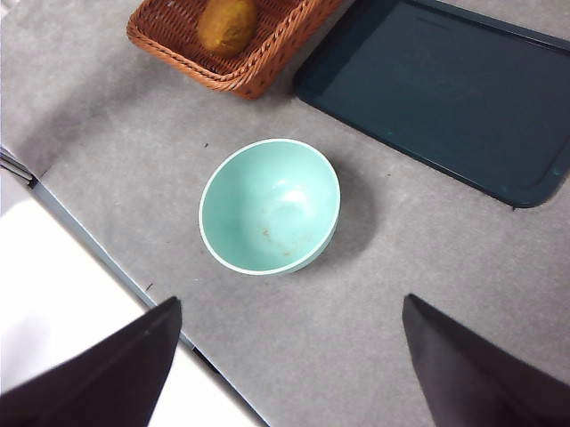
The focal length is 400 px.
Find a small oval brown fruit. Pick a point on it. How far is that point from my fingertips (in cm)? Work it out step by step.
Where the fingertips would meet: at (295, 308), depth ≈ 12.3 cm
Small oval brown fruit: at (226, 24), depth ≈ 42.5 cm
Ahead = object depth − fingertip depth = 42.5 − 12.3 = 30.2 cm
Right of the fingertips ≈ -7.0 cm
Down from the fingertips ≈ -22.8 cm
Distance = √(ahead² + right² + down²) = √(30.2² + (-7.0)² + (-22.8)²) = 38.5 cm
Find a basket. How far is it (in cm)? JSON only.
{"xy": [161, 27], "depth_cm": 47.7}
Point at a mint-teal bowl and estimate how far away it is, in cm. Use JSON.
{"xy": [270, 204], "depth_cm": 38.0}
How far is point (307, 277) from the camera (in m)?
0.351
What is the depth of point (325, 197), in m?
0.347
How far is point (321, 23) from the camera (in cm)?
45.5
